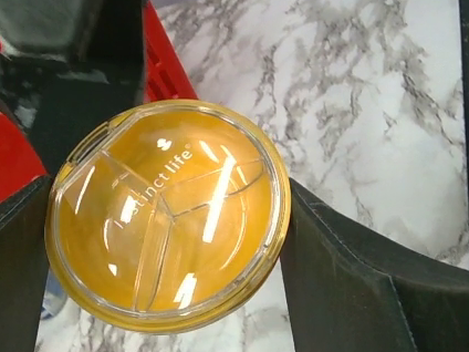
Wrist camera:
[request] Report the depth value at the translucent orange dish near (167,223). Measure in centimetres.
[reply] Estimated at 12.7 centimetres.
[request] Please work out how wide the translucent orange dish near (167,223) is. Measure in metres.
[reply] 0.071 metres
